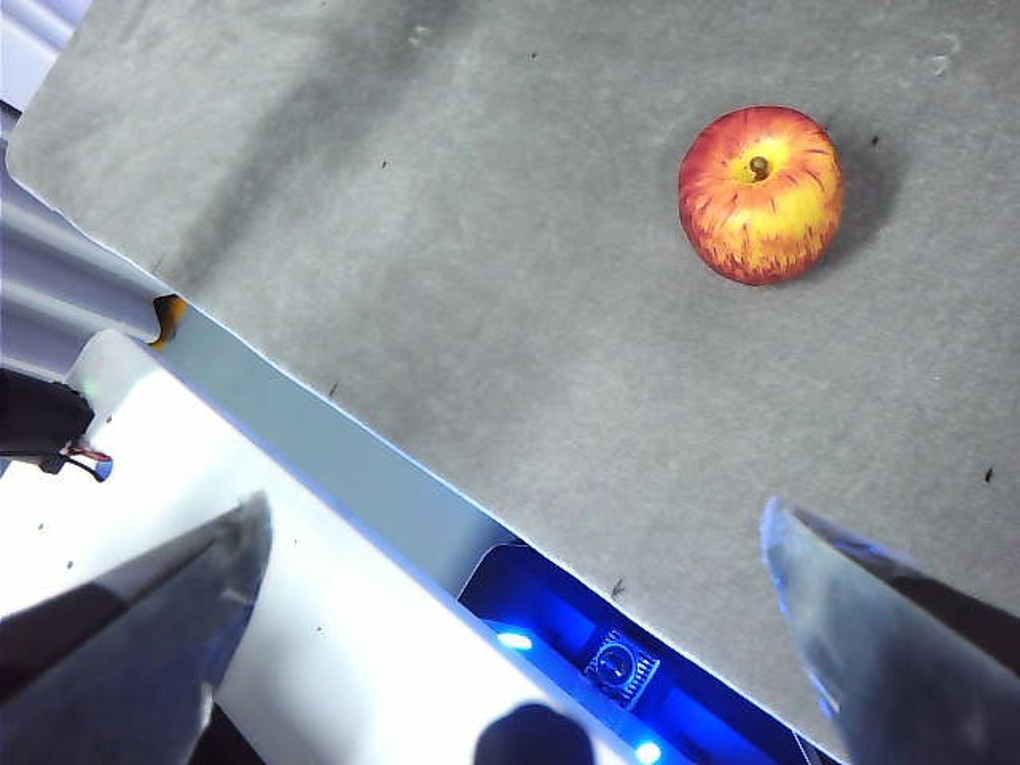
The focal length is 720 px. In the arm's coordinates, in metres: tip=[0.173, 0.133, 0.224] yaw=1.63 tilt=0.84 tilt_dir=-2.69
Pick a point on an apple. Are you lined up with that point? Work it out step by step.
Apple: pixel (762, 193)
Spot straight below the gripper: (710, 610)
Offset right in the image ≈ 0.047 m
Offset up in the image ≈ 0.157 m
Image right, in the arm's axes = (cos(yaw), sin(yaw)) = (cos(1.63), sin(1.63)) = (-0.059, 0.998)
Image up, in the arm's axes = (-sin(yaw), cos(yaw)) = (-0.998, -0.059)
Move = offset right × image right + offset up × image up = 0.047 × (-0.059, 0.998) + 0.157 × (-0.998, -0.059) = (-0.159, 0.038) m
New position = tip + move = (0.173, 0.133) + (-0.159, 0.038) = (0.014, 0.171) m
Length of the move = √((-0.159)² + 0.038²) = 0.163 m
Lined up (within 0.02 m)? 0.163 ≥ 0.02, so no
